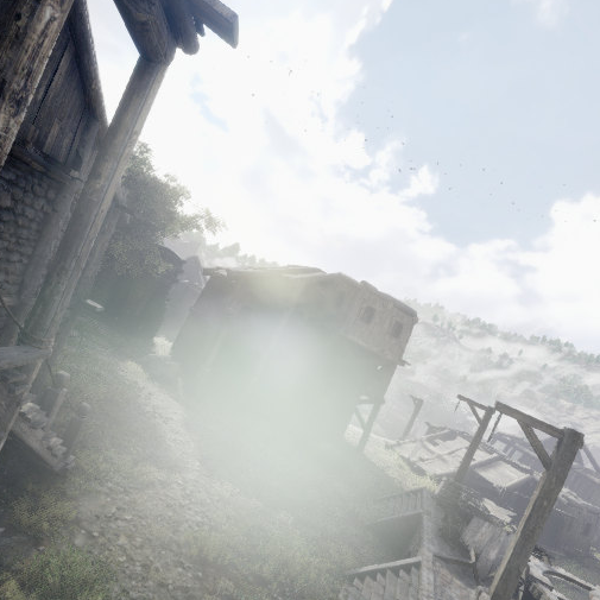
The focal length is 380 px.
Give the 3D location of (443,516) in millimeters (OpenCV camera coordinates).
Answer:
(5703, 8700, 15400)

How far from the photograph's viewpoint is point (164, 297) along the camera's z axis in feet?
99.5

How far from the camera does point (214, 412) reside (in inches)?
765

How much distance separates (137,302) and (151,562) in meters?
21.9

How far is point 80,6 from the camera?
6.34m

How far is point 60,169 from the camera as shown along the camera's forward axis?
7087mm

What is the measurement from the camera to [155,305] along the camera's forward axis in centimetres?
3031

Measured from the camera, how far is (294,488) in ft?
49.8

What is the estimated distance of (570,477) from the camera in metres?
35.5

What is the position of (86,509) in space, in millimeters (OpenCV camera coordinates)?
(-4888, 4776, 8281)

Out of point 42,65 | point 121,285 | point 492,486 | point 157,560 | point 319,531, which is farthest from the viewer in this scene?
point 121,285

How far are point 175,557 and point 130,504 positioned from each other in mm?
1878

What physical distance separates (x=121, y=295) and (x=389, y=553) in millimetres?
26454

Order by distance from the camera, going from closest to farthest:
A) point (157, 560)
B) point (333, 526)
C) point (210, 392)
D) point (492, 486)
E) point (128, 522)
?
point (157, 560) < point (128, 522) < point (333, 526) < point (210, 392) < point (492, 486)

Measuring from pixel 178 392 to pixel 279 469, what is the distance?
645 cm

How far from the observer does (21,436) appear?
618 centimetres

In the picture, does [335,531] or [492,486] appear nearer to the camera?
[335,531]

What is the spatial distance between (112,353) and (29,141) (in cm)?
1491

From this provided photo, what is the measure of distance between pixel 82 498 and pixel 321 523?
783 cm

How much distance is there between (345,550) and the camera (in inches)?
462

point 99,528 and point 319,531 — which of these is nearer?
point 99,528

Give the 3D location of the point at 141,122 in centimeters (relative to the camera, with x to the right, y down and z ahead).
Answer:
(-245, -271, 578)
